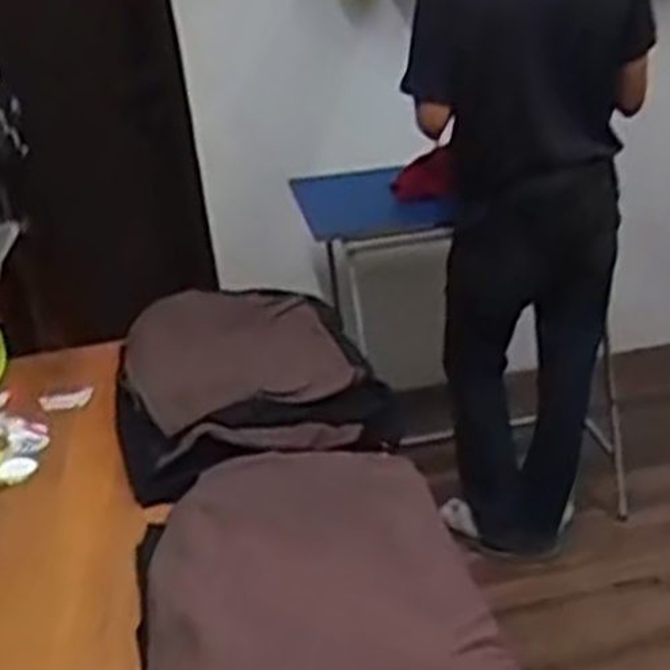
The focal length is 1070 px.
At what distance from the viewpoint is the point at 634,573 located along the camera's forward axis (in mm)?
2512

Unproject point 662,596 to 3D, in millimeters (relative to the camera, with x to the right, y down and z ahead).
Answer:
(765, 610, 2418)

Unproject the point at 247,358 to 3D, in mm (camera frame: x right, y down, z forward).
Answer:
(-129, 36, 1598)

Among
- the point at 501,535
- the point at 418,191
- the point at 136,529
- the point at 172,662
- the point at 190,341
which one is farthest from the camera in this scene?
the point at 501,535

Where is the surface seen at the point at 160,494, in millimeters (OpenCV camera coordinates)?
(-230, 211, 1417)

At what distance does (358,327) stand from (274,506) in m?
1.41

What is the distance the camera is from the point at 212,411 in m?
1.47

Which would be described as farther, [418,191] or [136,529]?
[418,191]

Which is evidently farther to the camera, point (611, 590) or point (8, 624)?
point (611, 590)

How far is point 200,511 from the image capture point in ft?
4.22

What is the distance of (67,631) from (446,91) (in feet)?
4.13

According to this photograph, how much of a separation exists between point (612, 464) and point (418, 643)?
1884 mm

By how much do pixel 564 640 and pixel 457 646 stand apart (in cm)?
133.2

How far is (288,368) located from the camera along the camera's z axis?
1587 mm

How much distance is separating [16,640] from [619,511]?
186.3 cm

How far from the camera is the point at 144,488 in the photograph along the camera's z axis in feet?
4.73

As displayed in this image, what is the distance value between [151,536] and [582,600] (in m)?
1.39

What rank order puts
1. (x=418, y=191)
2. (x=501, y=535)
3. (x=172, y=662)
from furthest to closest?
(x=501, y=535) → (x=418, y=191) → (x=172, y=662)

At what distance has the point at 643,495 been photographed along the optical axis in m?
2.78

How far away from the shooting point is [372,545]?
1125mm

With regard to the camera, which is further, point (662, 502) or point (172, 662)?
point (662, 502)

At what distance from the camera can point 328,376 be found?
155.6 centimetres

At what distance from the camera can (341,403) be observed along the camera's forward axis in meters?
1.52
